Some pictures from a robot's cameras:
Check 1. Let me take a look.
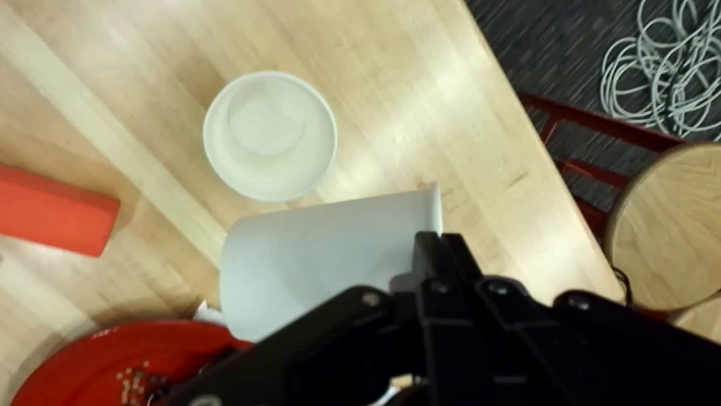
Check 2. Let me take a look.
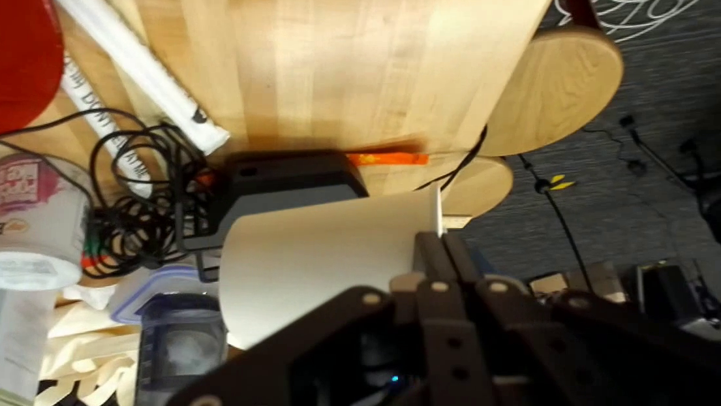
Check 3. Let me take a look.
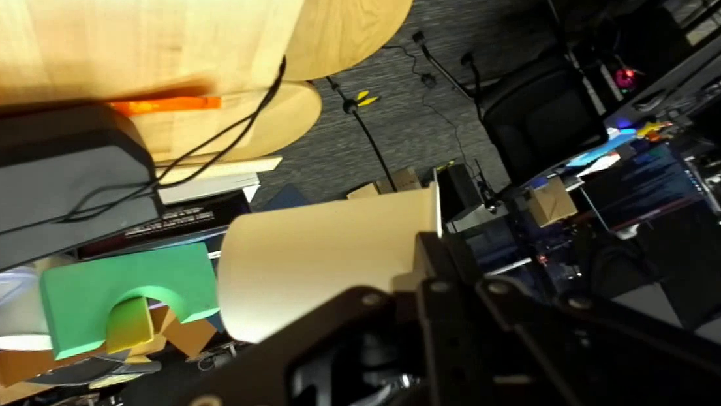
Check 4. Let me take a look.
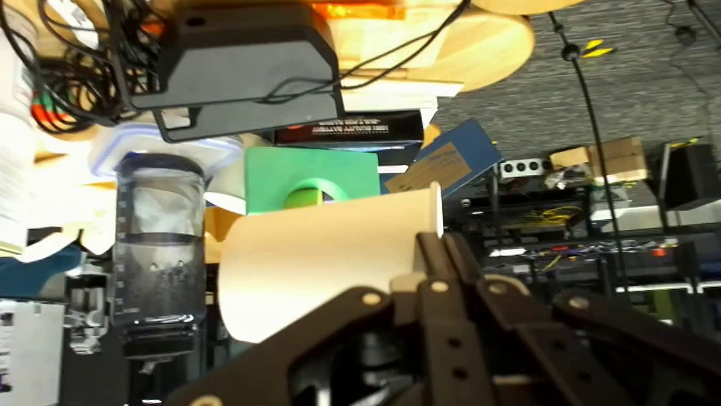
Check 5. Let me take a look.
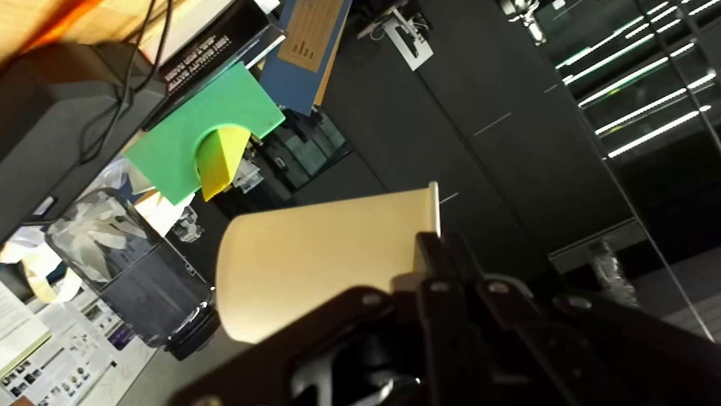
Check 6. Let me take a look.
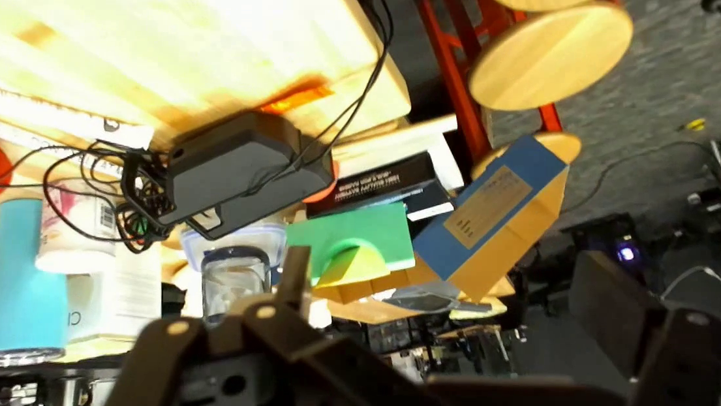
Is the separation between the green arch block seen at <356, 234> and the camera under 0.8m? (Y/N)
Y
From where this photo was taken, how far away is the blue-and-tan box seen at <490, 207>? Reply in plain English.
Roughly 0.664m.
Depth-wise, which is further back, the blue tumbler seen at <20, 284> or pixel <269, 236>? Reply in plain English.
That would be pixel <269, 236>.
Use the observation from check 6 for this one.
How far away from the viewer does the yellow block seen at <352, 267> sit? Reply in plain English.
0.569m or so.
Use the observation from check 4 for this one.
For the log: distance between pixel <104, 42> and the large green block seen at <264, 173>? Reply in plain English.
I'd say 0.200m.
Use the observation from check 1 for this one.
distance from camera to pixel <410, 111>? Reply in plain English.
About 0.387m from the camera.
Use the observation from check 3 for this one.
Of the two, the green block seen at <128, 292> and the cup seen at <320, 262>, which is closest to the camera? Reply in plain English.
That's the cup.
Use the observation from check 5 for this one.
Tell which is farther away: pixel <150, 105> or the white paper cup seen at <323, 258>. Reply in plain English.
Pixel <150, 105> is the more distant one.
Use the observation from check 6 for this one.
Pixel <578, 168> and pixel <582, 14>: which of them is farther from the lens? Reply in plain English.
My answer is pixel <578, 168>.
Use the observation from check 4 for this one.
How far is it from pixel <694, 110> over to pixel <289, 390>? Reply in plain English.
approx 3.649m
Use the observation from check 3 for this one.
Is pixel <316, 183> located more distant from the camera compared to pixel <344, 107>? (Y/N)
Y
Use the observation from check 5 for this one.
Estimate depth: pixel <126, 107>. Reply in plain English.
0.353m.
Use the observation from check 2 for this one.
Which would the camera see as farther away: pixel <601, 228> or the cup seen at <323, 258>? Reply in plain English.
Pixel <601, 228> is more distant.
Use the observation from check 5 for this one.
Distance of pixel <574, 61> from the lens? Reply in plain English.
Roughly 4.786m.
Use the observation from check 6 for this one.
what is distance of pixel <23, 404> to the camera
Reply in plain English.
Roughly 3.182m from the viewpoint.
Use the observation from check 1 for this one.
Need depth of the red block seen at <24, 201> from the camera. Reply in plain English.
About 0.309m from the camera.
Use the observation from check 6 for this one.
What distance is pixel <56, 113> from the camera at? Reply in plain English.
Depth: 0.405m.
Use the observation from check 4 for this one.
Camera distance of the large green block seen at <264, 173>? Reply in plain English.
Somewhere near 0.534m.
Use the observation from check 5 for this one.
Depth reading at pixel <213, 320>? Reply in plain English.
0.561m.
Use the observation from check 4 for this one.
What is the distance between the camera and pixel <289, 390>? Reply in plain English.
About 0.089m from the camera.
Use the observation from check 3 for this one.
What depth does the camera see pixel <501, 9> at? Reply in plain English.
It's 2.300m away.
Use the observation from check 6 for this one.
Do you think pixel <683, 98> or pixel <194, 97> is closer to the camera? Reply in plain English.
Pixel <194, 97>, it seems.
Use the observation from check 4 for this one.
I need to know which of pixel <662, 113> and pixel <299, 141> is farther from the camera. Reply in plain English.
Pixel <662, 113> lies farther out.
